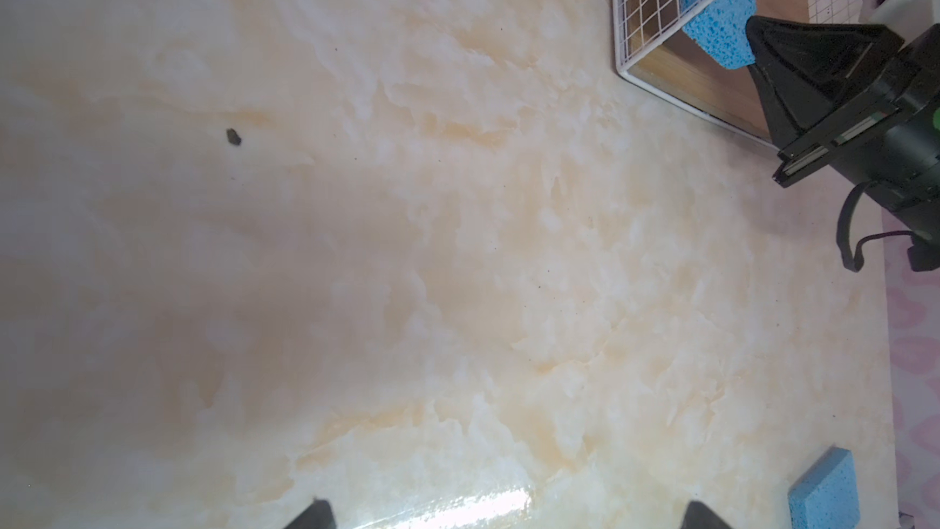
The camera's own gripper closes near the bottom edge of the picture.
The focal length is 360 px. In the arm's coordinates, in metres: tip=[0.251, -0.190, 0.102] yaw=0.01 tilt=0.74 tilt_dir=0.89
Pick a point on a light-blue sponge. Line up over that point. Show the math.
Light-blue sponge: pixel (714, 28)
Where the gripper would land: (402, 443)
Error right in the picture ≈ 0.179 m
Error up in the picture ≈ 0.233 m
Picture right, in the arm's axes = (cos(yaw), sin(yaw)) = (cos(0.01), sin(0.01)) = (1.000, 0.010)
Picture up, in the arm's axes = (-sin(yaw), cos(yaw)) = (-0.010, 1.000)
Move = error right × picture right + error up × picture up = 0.179 × (1.000, 0.010) + 0.233 × (-0.010, 1.000) = (0.177, 0.235) m
Target = tip + move = (0.251, -0.190) + (0.177, 0.235) = (0.428, 0.045) m
Distance to move = √(0.177² + 0.235²) = 0.294 m
Lined up before moving (within 0.02 m)? 0.294 ≥ 0.02, so no
